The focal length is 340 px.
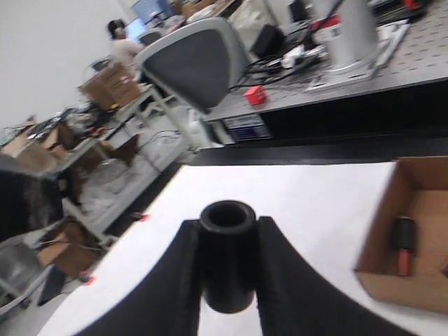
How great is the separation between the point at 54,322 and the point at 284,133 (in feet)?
1.891

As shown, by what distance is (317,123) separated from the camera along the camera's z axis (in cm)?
65.7

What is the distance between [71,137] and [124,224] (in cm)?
75.5

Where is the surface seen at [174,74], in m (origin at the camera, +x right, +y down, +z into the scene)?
(-0.209, -0.314, 1.369)

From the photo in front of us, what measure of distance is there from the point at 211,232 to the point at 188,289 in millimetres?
17

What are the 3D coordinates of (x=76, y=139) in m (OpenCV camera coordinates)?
(-1.107, -0.101, 2.552)

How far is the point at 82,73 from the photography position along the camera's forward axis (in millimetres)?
3957

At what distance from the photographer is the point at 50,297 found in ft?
7.715

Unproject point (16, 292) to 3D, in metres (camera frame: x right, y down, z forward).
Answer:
(-1.640, 1.088, 2.706)

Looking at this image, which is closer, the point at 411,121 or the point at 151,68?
the point at 411,121

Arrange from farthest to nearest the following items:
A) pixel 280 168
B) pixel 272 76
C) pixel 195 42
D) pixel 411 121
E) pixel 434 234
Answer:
pixel 195 42 → pixel 272 76 → pixel 280 168 → pixel 411 121 → pixel 434 234

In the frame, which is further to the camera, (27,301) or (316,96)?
(27,301)

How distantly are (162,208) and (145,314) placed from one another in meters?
0.719

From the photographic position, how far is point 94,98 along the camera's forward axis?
8.358 feet

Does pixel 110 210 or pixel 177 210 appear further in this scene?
pixel 110 210

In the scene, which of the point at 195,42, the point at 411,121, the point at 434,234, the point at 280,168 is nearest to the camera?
the point at 434,234

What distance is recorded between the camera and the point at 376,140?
0.563 m

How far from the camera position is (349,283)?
1.244ft

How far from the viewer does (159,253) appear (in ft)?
2.077

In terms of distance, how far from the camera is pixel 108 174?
265.5cm

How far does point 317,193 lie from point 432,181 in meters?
0.162

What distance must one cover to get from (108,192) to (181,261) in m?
2.691

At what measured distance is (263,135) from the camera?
785 mm
